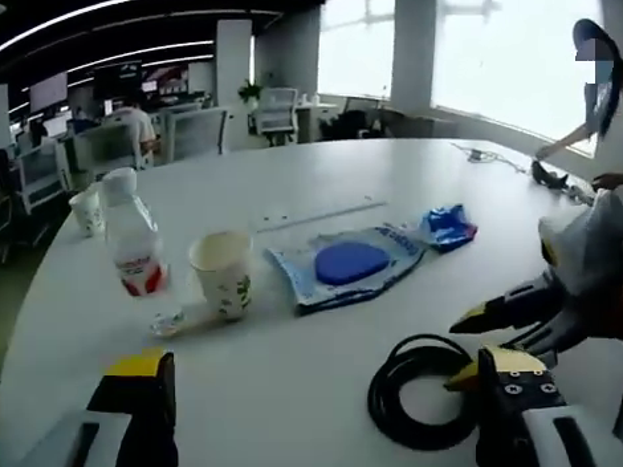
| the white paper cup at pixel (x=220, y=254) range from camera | 0.293 m |
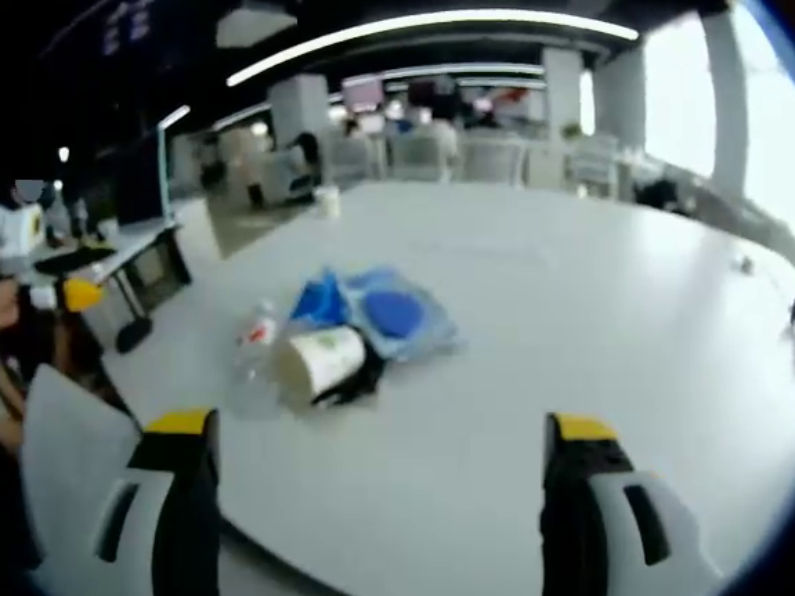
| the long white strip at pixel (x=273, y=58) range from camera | 3.399 m |
